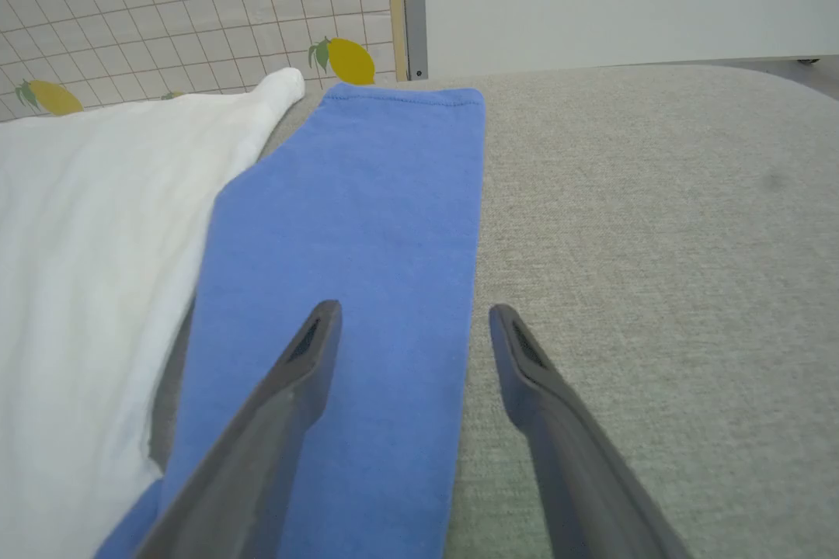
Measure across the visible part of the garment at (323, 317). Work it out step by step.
Actual span ≈ 9.1 cm
Edges: (196, 304), (468, 333)
Apparent span = √((468 - 196)² + (333 - 304)²) = 274 px
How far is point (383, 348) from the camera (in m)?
0.12
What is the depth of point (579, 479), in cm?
6.2
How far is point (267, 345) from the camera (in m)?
0.12
